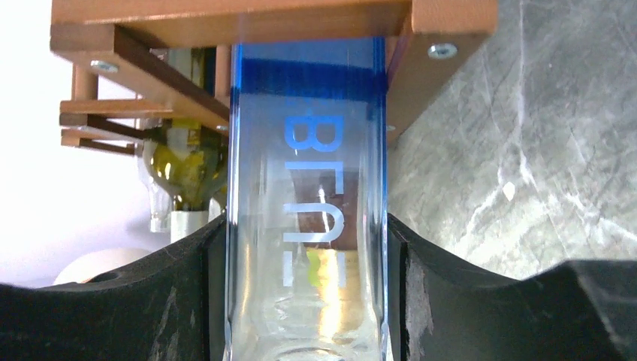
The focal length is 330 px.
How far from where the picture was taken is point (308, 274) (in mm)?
110

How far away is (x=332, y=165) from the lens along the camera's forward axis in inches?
4.48

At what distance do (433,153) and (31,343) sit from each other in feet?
0.835

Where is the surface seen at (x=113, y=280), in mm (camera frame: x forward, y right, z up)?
(70, -46, -22)

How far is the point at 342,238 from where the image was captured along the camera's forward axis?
111 mm

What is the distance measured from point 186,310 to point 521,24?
251 mm

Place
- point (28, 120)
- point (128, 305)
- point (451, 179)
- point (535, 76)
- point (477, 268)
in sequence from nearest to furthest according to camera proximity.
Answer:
point (128, 305) < point (477, 268) < point (535, 76) < point (451, 179) < point (28, 120)

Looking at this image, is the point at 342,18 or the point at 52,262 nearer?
the point at 342,18

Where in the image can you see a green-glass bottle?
(184,169)

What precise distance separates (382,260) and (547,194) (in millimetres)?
146

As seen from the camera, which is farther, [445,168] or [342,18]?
[445,168]

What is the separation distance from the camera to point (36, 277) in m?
0.806

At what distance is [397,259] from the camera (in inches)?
4.30

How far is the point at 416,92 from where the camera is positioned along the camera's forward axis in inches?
4.72

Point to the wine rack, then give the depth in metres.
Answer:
(225, 19), 0.090 metres

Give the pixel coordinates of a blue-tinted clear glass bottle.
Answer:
(303, 136)

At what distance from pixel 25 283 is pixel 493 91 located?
110.2 cm

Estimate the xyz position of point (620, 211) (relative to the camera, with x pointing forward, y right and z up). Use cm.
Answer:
(17.1, 15.7, -1.7)

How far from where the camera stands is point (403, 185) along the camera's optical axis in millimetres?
283

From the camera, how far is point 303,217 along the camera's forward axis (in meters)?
0.112
